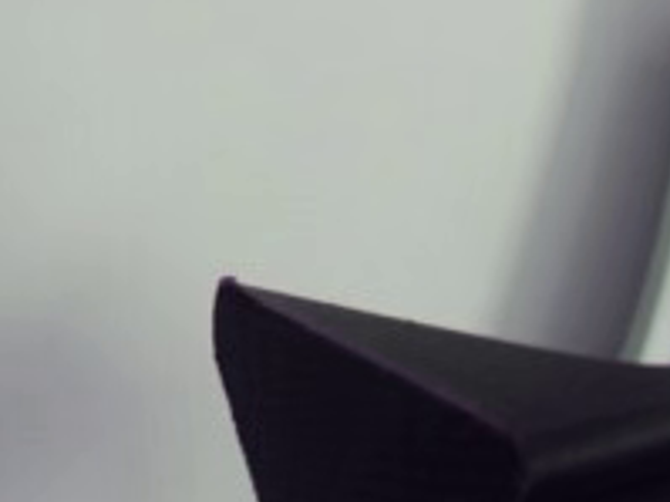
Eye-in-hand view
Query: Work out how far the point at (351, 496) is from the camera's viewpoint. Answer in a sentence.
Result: The camera sees the point at (351, 496) at a depth of 8.4 centimetres.
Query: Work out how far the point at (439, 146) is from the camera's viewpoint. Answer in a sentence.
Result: The camera sees the point at (439, 146) at a depth of 24.1 centimetres.
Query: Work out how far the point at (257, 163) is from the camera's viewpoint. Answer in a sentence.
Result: The camera sees the point at (257, 163) at a depth of 23.5 centimetres.
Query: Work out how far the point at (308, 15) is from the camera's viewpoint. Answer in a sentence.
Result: The camera sees the point at (308, 15) at a depth of 25.5 centimetres.
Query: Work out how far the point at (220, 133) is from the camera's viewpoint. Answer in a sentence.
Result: The camera sees the point at (220, 133) at a depth of 23.8 centimetres.
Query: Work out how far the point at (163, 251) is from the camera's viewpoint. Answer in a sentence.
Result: The camera sees the point at (163, 251) at a depth of 22.3 centimetres.
